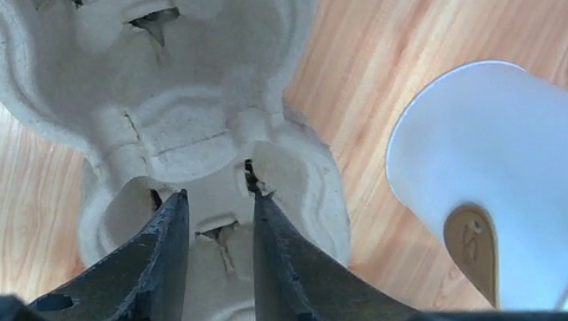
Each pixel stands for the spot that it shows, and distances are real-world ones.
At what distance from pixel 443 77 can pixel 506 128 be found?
0.183ft

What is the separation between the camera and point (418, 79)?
0.295m

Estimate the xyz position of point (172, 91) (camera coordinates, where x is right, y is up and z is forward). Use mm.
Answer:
(-37, 23, 166)

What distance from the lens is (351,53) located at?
0.274 m

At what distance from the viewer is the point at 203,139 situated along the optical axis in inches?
6.90

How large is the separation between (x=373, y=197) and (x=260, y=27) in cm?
18.0

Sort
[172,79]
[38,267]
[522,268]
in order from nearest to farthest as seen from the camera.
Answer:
[172,79] → [522,268] → [38,267]

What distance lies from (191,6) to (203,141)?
5.4 centimetres

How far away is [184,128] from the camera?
171 millimetres

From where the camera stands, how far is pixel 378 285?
1.225ft

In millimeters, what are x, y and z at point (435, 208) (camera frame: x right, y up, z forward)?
(77, -25, 275)

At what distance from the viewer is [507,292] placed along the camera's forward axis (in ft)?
0.765

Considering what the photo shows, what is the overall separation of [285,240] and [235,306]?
0.425 feet

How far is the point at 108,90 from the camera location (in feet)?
0.575

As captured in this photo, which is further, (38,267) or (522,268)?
(38,267)

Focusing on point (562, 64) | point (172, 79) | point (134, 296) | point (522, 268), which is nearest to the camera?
point (134, 296)

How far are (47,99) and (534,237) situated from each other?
19.3cm

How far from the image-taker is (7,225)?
0.842 feet

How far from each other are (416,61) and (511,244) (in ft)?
0.365

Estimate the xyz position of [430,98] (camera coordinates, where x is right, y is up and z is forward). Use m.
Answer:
(0.080, 0.035, 0.294)

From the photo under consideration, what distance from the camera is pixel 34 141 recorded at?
240 millimetres

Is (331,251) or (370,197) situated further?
(370,197)

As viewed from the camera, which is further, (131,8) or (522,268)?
(522,268)
